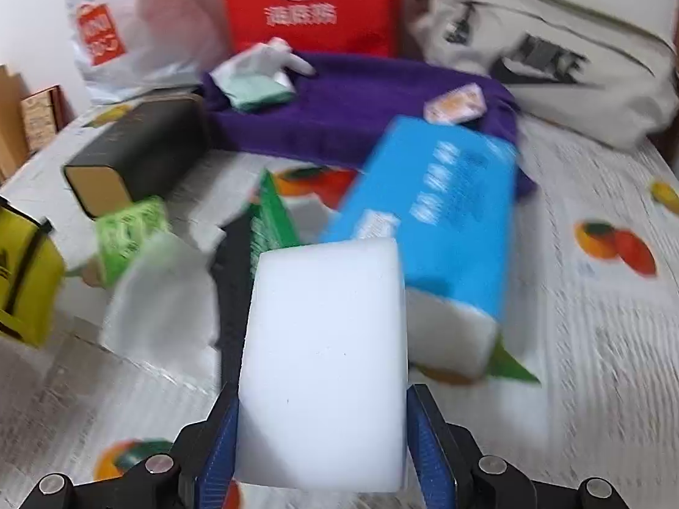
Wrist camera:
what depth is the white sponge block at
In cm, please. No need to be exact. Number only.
10

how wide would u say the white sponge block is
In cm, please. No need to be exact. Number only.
5

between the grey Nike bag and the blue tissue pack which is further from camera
grey Nike bag

